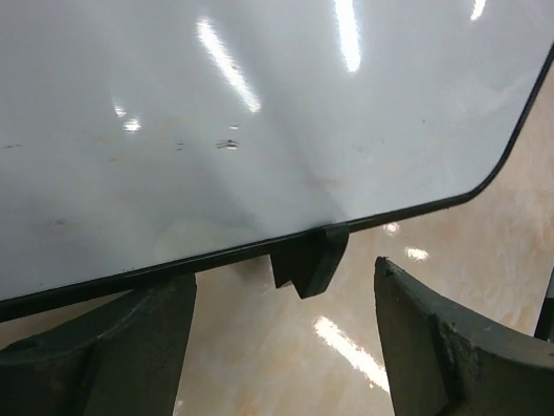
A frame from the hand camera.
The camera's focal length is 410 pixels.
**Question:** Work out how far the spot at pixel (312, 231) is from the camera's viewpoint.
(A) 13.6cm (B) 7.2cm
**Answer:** A

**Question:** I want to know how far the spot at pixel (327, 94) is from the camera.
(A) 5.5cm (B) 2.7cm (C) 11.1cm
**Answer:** C

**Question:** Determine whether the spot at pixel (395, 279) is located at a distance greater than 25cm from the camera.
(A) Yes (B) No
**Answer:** B

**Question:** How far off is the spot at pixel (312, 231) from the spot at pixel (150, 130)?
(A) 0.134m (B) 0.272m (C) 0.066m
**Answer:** C

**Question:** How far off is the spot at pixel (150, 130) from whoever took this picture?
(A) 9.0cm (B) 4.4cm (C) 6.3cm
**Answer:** A

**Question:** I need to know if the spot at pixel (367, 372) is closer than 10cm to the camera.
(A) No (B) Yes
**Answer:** A

